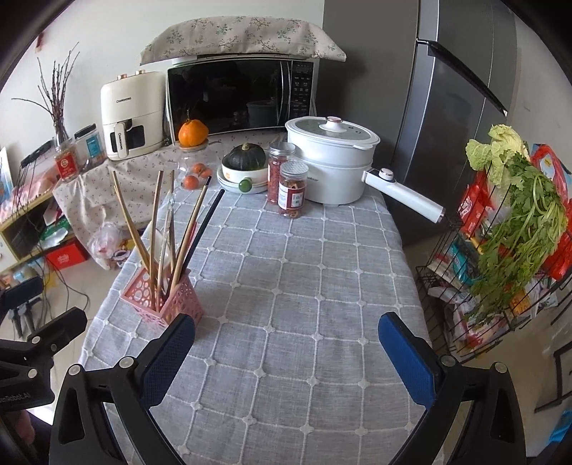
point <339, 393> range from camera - 24.4 centimeters
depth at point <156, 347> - 7.3 centimeters
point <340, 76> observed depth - 64.1 centimeters
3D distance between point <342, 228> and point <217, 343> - 34.7 centimeters
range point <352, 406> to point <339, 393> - 2.6 centimeters
